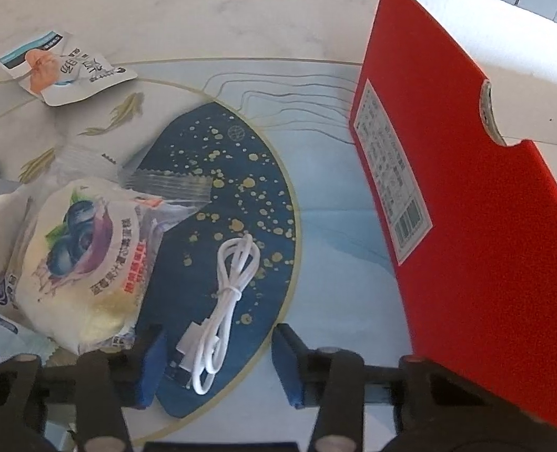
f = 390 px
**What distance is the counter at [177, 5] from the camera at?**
32.9 cm

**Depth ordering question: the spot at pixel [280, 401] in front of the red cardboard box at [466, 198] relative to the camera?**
no

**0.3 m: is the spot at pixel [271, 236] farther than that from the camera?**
no

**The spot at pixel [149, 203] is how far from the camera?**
15.1 cm

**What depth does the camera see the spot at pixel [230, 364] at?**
16.0 cm

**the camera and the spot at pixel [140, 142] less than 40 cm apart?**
yes

